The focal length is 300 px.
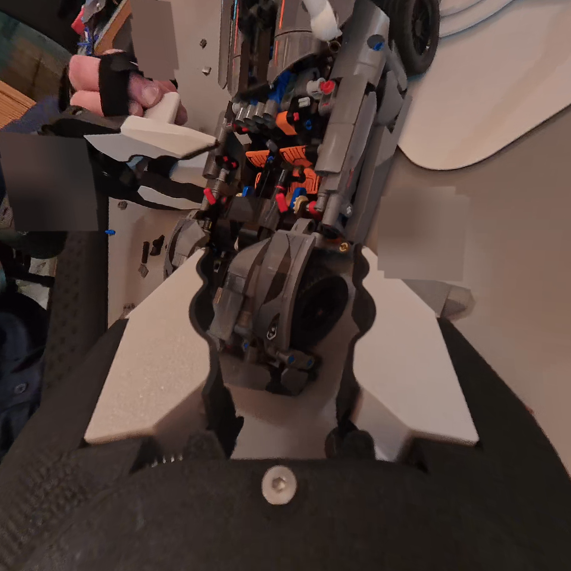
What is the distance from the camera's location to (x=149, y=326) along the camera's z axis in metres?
0.09

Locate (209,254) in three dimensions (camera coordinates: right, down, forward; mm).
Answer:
(-32, -14, 125)

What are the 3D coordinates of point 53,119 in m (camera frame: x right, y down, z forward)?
(-0.167, -0.120, 0.211)

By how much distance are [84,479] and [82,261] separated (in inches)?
14.93

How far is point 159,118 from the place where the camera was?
216 mm

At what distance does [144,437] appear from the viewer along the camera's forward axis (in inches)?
2.40

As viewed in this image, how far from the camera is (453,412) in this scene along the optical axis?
6.6cm

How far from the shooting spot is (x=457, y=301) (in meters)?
0.14

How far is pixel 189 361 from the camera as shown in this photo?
0.249 feet

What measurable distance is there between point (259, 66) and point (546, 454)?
189 mm

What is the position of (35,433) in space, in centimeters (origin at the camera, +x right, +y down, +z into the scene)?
(-5.0, 2.9, 6.1)

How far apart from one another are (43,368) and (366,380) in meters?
0.43

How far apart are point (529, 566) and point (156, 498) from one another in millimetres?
55

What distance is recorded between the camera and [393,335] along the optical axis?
8.5 centimetres

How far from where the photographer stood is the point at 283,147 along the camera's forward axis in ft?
0.56

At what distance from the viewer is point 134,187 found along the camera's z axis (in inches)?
10.46
